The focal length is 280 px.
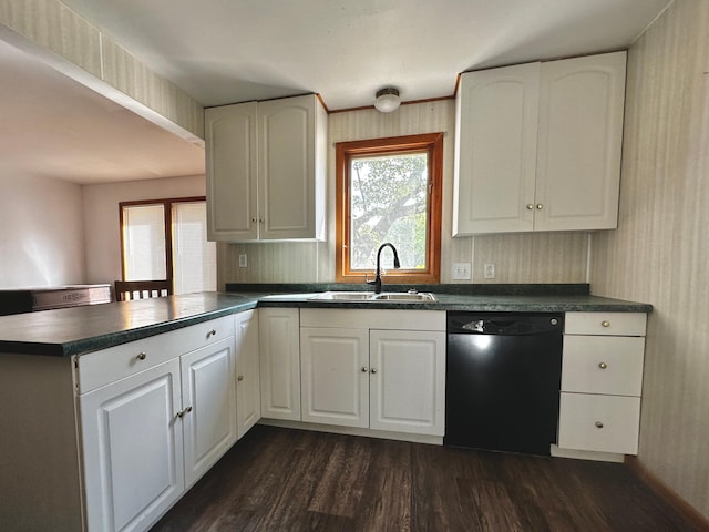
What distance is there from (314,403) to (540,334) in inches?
53.3

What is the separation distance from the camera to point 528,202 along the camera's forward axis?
171 cm

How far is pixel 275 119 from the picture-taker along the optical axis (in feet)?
6.59

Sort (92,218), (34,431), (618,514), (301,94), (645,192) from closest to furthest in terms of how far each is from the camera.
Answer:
(34,431), (618,514), (645,192), (301,94), (92,218)

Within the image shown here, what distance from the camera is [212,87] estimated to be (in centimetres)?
189

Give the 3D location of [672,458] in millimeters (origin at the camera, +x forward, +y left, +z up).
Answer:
(1252, -1416, -854)

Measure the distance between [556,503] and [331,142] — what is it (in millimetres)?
2498

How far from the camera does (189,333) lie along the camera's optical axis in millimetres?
1240

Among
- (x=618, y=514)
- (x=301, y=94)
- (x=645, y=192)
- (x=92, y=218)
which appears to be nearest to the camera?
(x=618, y=514)

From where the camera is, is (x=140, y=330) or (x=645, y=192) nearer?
(x=140, y=330)

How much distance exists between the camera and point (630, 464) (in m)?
1.47

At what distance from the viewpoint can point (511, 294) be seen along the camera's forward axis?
76.6 inches

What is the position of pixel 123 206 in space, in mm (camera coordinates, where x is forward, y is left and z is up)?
(4016, 3293, 845)

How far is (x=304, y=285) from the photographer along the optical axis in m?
2.27

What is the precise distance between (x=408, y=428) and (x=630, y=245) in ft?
5.25

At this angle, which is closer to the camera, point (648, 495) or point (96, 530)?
point (96, 530)

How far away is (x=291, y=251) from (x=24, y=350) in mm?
1611

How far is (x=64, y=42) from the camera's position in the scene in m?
1.26

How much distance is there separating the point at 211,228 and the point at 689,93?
2746 millimetres

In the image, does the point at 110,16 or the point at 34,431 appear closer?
the point at 34,431

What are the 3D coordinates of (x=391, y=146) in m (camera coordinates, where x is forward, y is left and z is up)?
(2.14, -0.28, 0.90)

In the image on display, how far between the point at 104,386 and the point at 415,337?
1.35 metres

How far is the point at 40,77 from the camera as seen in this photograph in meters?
1.74
